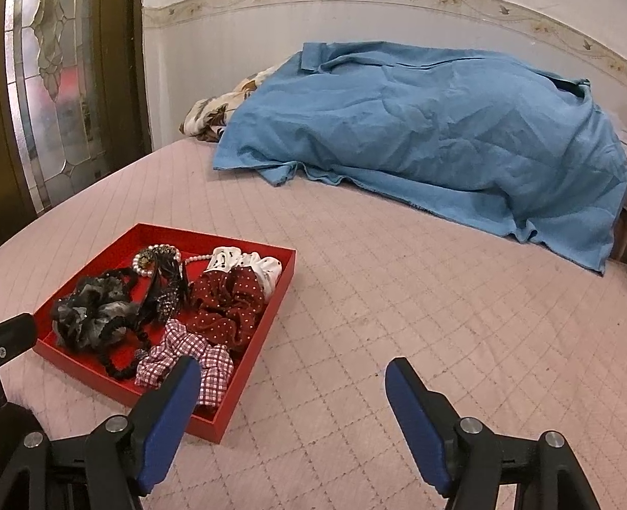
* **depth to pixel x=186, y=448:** 19.2 centimetres
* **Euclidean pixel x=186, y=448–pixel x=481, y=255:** 49.1 centimetres
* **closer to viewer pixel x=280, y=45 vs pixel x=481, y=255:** pixel x=481, y=255
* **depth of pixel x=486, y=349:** 30.4 centimetres
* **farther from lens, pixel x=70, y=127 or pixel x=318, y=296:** pixel x=70, y=127
